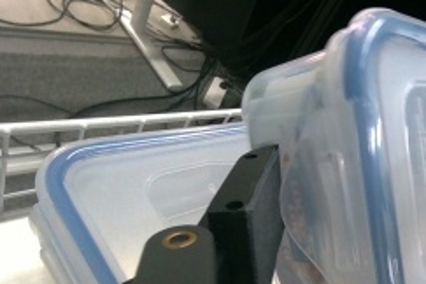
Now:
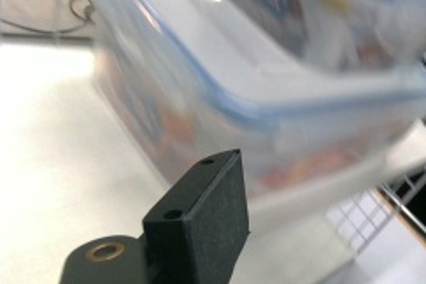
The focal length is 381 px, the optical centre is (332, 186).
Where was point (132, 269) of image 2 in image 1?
on the gripper
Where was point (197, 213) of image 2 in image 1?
on the gripper
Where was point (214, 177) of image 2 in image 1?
on the gripper
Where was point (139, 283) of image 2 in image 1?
on the gripper
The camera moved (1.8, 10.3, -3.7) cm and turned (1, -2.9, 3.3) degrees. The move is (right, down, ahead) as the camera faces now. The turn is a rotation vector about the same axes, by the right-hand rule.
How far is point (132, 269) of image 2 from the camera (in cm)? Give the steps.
Same point in image 1: it moves with the camera, so can't triangulate
Depth ≈ 6.4 cm
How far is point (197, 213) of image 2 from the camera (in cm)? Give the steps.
Same point in image 1: it moves with the camera, so can't triangulate
Depth ≈ 7.4 cm
